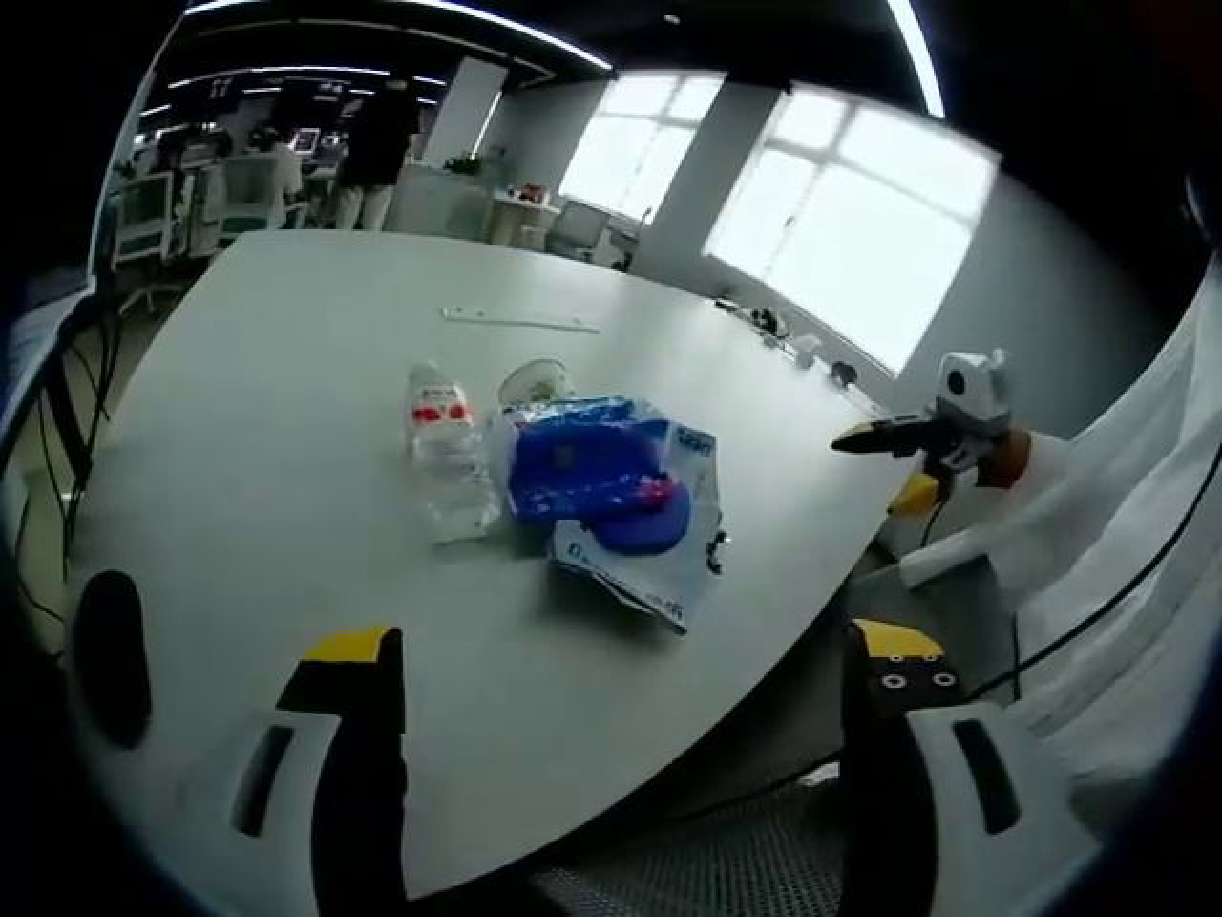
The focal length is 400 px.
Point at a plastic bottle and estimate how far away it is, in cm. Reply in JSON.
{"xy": [461, 497], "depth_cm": 26.4}
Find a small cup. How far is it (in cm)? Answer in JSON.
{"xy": [541, 381], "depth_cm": 36.0}
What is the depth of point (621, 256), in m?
3.130
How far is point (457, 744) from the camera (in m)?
0.152
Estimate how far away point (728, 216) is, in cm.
263.6
